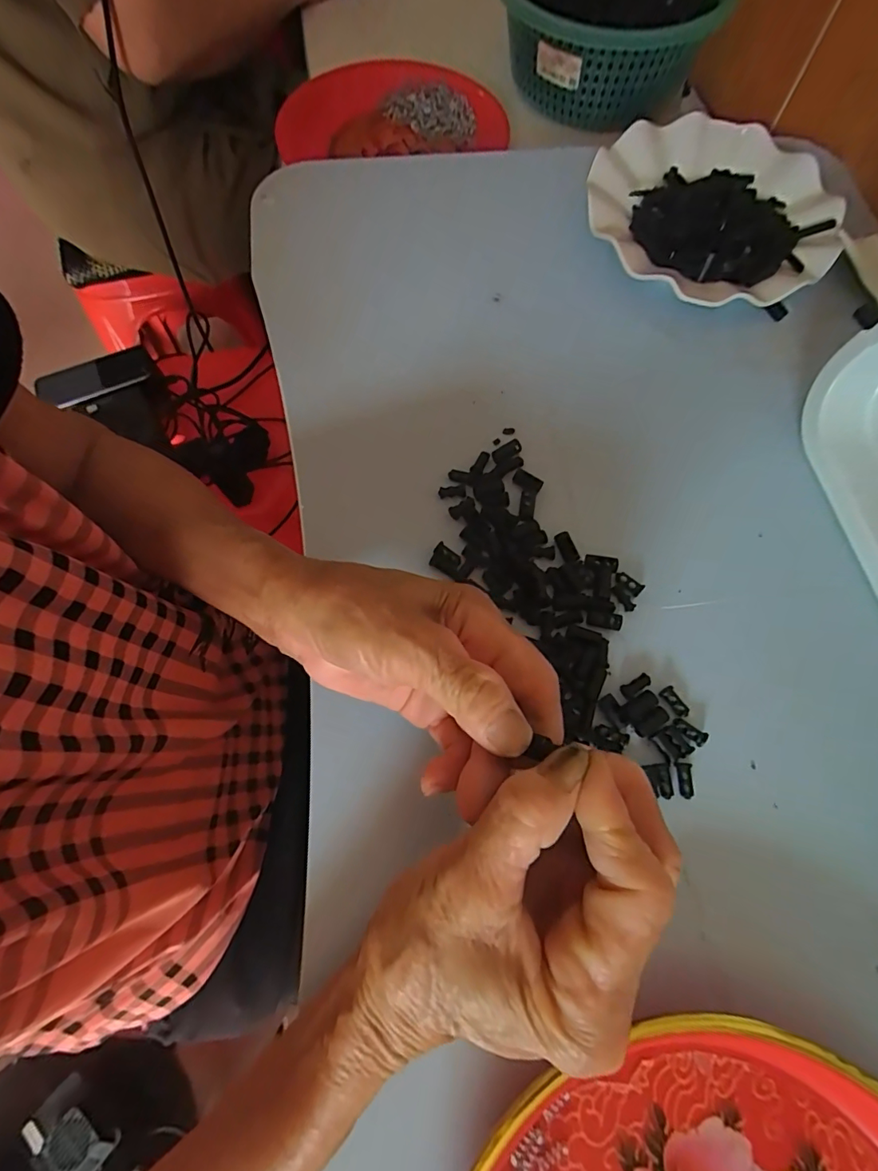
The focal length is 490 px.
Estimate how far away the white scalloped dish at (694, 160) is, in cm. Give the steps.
Edge pixels: (587, 209), (846, 209)
True span ≈ 19.2 cm
Span in pixels = 846 − 587 = 259 px
Depth = focal length × true span / span in pixels = 490 × 19.2 / 259 = 36.3 cm
